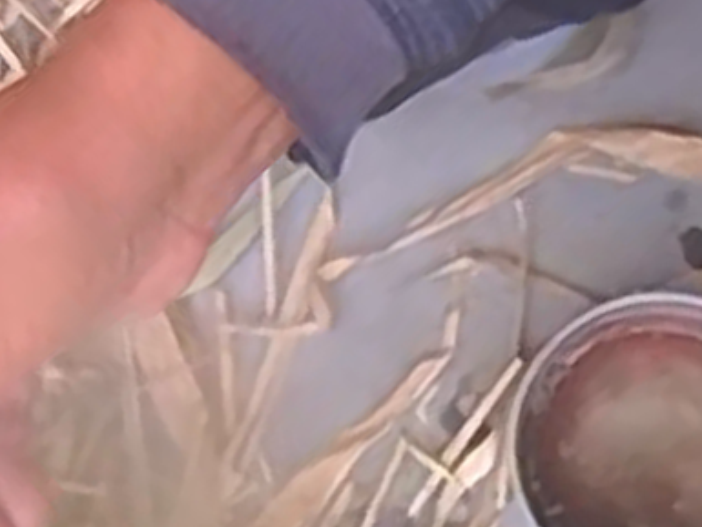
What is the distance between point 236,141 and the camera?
32.9 cm

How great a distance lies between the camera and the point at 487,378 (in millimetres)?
840

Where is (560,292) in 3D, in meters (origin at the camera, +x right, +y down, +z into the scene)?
(0.124, 0.017, 0.838)

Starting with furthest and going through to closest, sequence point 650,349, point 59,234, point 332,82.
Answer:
point 650,349 → point 332,82 → point 59,234

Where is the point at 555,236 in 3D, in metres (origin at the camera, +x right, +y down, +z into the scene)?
(0.122, -0.016, 0.845)

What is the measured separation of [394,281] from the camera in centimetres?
84.8

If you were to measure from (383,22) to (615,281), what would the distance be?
20.97 inches

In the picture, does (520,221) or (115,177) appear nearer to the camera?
(115,177)

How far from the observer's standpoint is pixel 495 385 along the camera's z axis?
0.829 m

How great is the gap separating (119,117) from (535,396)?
52.3 centimetres

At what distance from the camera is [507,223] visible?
2.783 ft

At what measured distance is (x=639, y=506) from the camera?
778 mm

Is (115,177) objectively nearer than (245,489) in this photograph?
Yes

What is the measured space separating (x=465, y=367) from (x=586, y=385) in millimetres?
79

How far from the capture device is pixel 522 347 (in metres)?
0.835

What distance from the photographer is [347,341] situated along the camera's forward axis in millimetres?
846

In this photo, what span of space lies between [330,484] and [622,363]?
0.184 metres

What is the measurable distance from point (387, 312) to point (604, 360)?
0.438 feet

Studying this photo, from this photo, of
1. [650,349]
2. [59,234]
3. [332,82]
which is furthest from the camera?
[650,349]

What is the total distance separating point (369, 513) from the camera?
0.828m

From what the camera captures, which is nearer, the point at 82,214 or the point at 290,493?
the point at 82,214

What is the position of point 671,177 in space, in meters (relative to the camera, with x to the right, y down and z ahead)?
(0.192, -0.051, 0.845)
